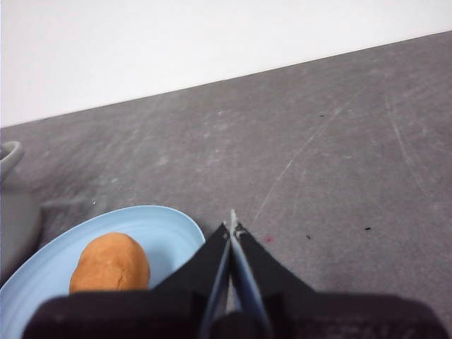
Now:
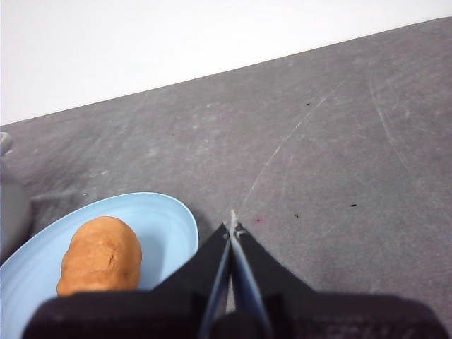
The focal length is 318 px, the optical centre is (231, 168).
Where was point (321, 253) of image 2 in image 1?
[333, 280]
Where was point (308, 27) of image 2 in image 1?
[323, 34]
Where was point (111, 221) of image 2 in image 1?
[120, 238]
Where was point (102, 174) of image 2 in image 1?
[111, 181]
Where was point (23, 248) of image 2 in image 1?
[32, 259]
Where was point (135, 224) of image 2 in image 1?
[143, 240]
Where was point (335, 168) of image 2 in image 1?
[348, 187]
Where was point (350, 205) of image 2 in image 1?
[364, 229]
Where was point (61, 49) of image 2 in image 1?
[74, 52]
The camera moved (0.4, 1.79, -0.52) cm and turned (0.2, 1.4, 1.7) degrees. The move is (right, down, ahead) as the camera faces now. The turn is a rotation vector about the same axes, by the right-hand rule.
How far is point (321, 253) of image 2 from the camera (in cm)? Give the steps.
In image 1: (333, 280)
Lens distortion: small
Without the rotation = (333, 280) rotated by (-0.2, -1.4, -1.7) degrees = (328, 277)
Parallax in y = 277 - 253 = 24 px
Pixels from centre = 277 - 168 = 109 px
Depth = (focal length * move down - pixels from centre * move ahead) / parallax = (318 * 1.79 - 109 * (-0.52)) / 24 = (569.22 - (-56.68)) / 24 = 625.9 / 24 = 26.1 cm
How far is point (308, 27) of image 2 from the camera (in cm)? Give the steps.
In image 1: (323, 34)
Lens distortion: small
Without the rotation = (323, 34) rotated by (-0.2, -1.4, -1.7) degrees = (311, 34)
Parallax in y = 34 - 27 = 7 px, too small to triangulate
Depth by eye ~ 70.3 cm
